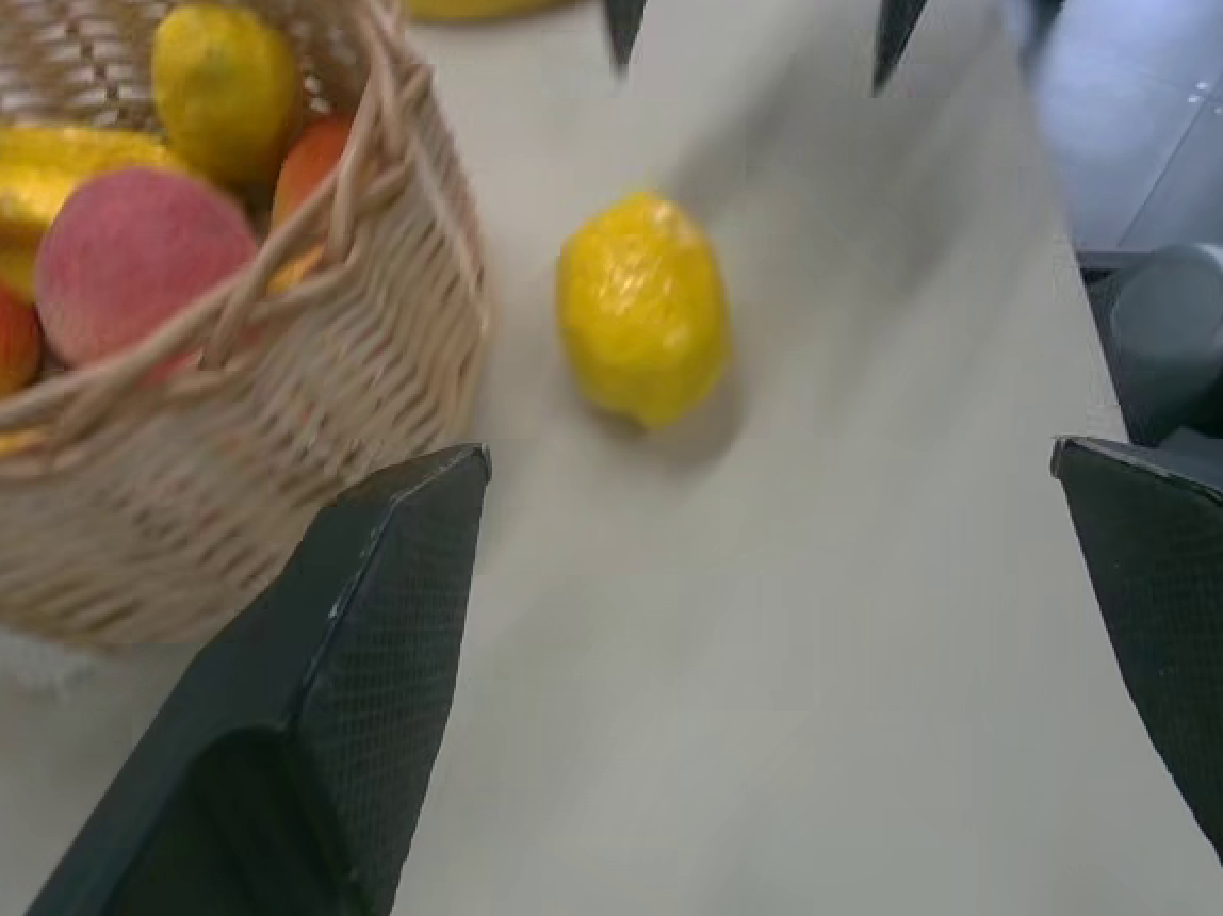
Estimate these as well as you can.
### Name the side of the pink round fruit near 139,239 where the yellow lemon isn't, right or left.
left

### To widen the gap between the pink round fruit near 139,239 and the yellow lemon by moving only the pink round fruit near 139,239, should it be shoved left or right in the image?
left

